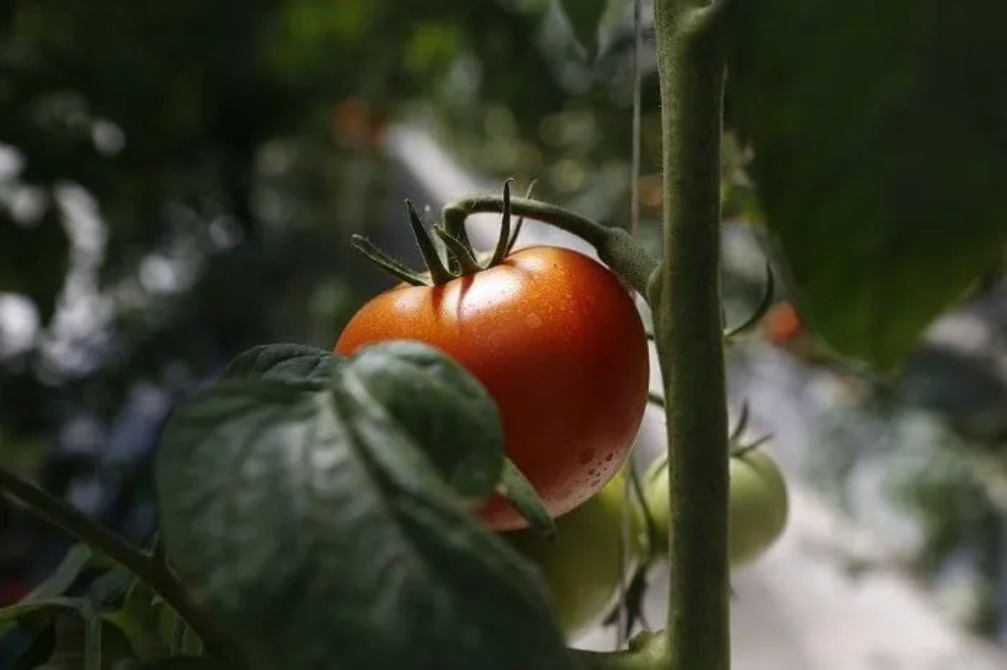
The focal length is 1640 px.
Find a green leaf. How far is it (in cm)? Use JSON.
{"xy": [404, 398], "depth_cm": 31.0}
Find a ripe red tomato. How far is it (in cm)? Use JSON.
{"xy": [534, 363], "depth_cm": 37.3}
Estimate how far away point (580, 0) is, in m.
0.459
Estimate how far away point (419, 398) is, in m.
0.309
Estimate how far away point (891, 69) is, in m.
0.261
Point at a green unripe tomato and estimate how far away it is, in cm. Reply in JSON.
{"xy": [584, 557], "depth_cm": 44.3}
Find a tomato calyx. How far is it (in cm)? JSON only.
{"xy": [452, 245], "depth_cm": 39.9}
